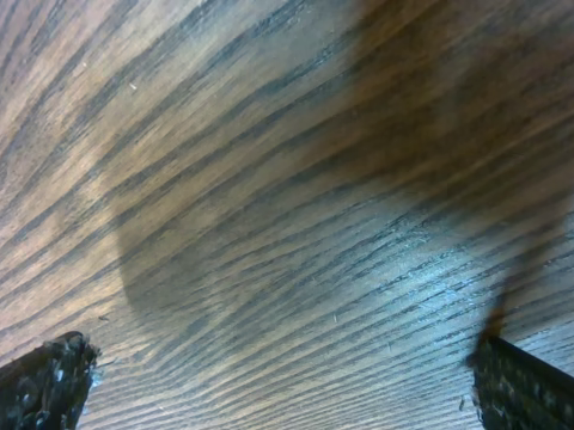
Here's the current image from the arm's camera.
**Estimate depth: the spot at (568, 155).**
6.6 cm

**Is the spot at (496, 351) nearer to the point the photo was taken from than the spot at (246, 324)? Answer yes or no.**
yes

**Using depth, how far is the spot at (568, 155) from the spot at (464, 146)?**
1.7 cm

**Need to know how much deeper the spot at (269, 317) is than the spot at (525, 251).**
2.7 cm

